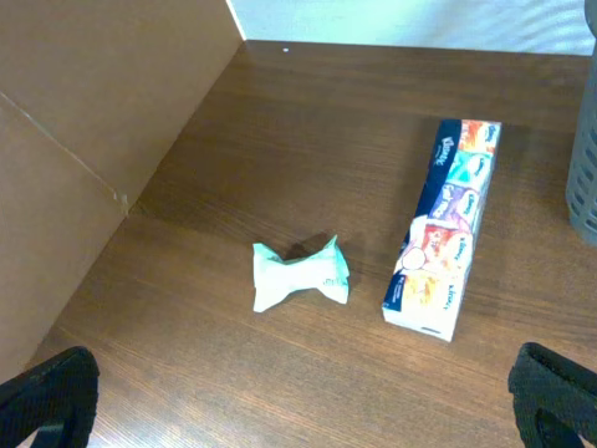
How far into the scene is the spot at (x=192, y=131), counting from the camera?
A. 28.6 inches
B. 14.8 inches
A. 28.6 inches
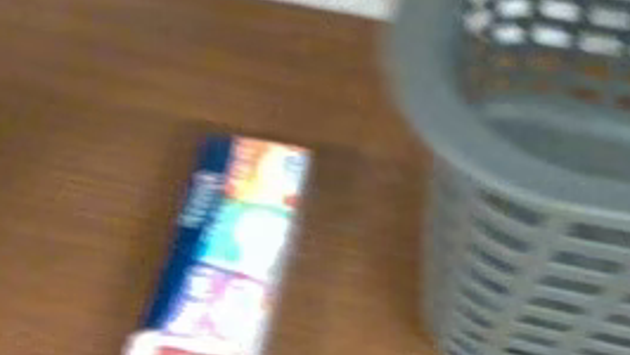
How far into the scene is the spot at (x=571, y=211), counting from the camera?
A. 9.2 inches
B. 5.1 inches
A. 9.2 inches
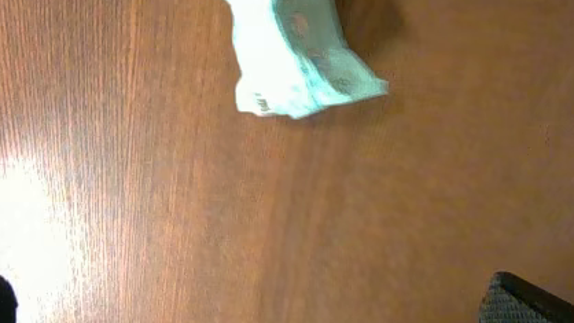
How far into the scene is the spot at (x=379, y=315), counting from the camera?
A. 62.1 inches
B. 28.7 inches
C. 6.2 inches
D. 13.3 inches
D. 13.3 inches
